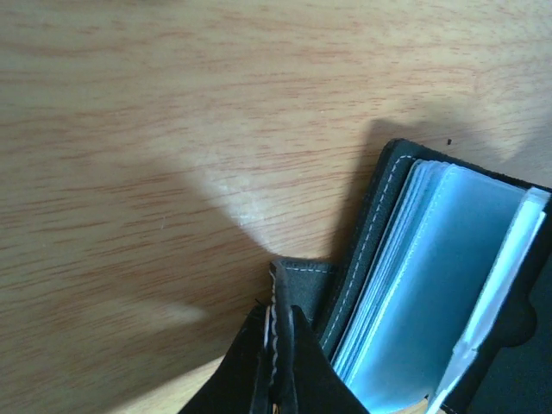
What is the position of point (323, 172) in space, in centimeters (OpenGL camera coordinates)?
(1.3, 0.8, -8.9)

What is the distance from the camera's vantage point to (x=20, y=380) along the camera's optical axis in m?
0.068

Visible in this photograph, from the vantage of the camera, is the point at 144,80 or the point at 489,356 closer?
the point at 144,80

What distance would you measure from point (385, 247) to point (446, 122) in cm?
4.7

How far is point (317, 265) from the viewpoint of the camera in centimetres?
9.7

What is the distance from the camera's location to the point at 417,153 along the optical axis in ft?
0.293

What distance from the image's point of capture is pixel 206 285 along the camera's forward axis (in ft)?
0.271

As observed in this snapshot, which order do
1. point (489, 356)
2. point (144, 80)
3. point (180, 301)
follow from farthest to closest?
point (489, 356)
point (180, 301)
point (144, 80)

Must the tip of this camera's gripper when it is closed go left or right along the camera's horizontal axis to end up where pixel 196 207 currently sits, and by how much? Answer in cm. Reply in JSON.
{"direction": "left", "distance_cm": 1.8}

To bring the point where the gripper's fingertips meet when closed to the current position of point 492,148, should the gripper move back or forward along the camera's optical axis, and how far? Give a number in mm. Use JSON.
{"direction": "forward", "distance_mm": 31}

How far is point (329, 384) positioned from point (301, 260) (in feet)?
0.139

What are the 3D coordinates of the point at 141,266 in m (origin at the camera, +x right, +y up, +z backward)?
(-0.028, -0.013, -0.073)

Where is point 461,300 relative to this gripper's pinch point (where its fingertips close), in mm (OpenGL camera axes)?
(61, 2, -14)

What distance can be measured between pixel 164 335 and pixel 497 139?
132 millimetres

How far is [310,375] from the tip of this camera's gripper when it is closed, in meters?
0.038

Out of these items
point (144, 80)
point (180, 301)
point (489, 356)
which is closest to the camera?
point (144, 80)

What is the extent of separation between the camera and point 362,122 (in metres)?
0.090

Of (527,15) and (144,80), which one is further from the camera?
(527,15)

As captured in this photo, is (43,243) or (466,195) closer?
(43,243)

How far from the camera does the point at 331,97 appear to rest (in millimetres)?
82

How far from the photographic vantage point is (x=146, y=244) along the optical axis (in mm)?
71

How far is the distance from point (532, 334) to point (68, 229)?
4.95 inches

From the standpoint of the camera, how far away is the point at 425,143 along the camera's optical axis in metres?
0.106

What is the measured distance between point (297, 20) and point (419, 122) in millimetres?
51

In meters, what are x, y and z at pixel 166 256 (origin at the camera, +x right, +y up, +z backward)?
(-0.024, -0.012, -0.075)

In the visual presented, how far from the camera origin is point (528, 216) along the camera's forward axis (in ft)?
0.312
